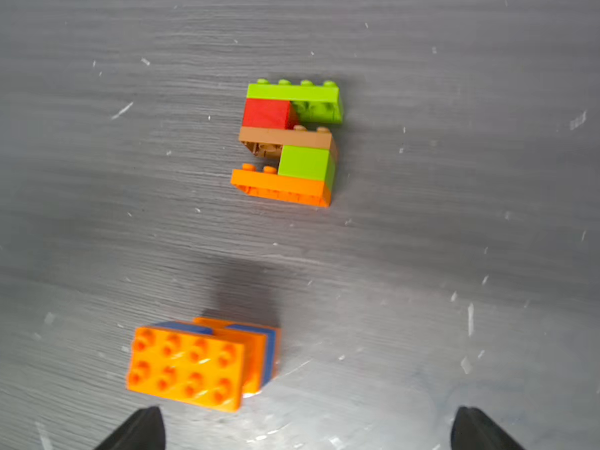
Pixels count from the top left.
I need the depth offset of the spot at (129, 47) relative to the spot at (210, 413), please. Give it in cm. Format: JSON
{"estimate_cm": 7.0}
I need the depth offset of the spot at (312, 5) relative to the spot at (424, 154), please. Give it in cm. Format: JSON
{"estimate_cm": 4.1}
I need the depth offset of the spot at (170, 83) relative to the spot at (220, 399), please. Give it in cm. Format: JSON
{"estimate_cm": 12.6}
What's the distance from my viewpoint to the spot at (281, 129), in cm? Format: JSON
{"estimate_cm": 22.3}
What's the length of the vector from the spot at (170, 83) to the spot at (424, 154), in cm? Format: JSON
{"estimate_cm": 21.5}
